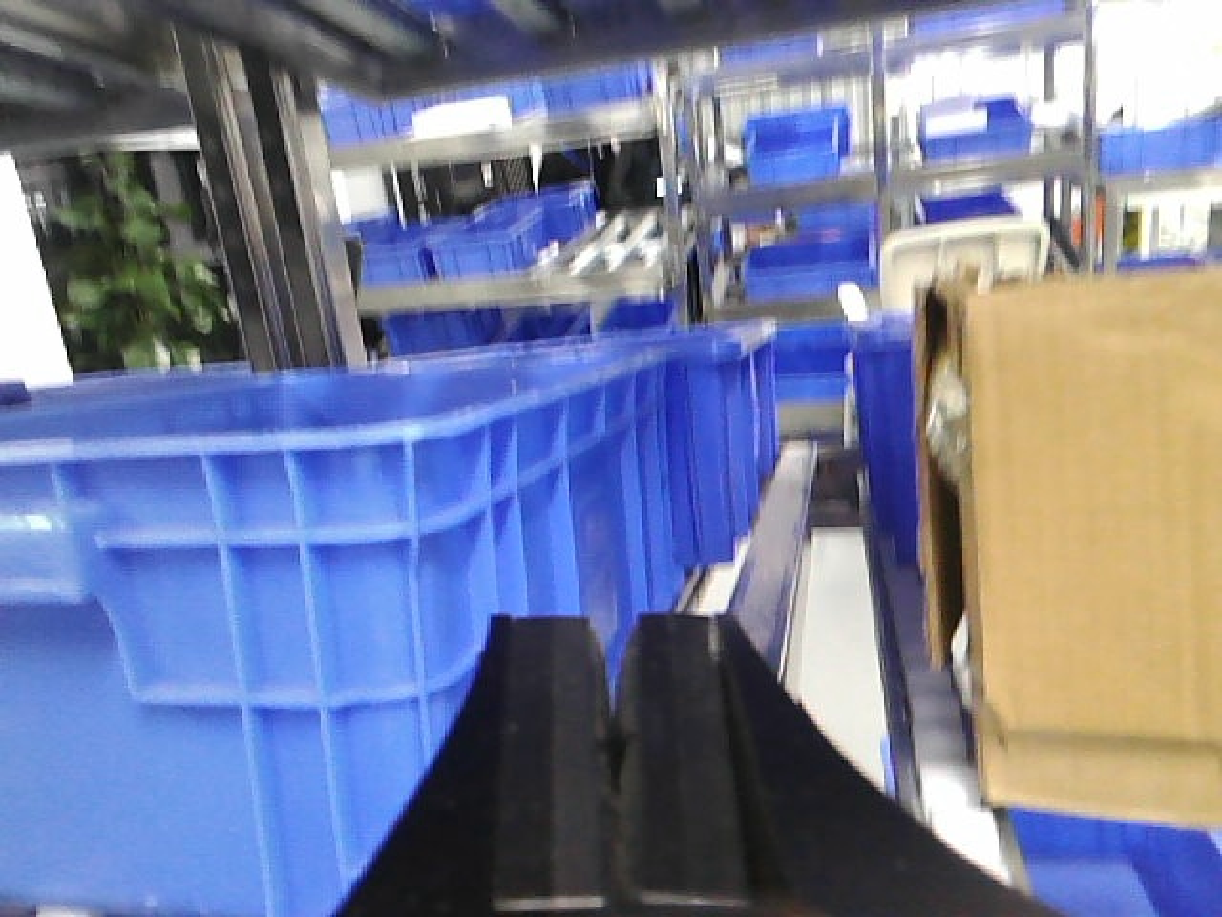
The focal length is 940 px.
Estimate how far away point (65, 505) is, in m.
0.29
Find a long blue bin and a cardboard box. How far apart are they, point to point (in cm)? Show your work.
Long blue bin: at (256, 572), depth ≈ 28.4 cm
Cardboard box: at (1075, 545), depth ≈ 33.0 cm
Gap in the image plane ≈ 26.6 cm
Depth gap = 33.0 - 28.4 = 4.6 cm
Straight-line distance = √(gap in the image plane² + depth gap²) = √(26.6² + 4.6²) = 27.0 cm
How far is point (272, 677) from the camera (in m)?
0.29
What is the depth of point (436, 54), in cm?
103.6
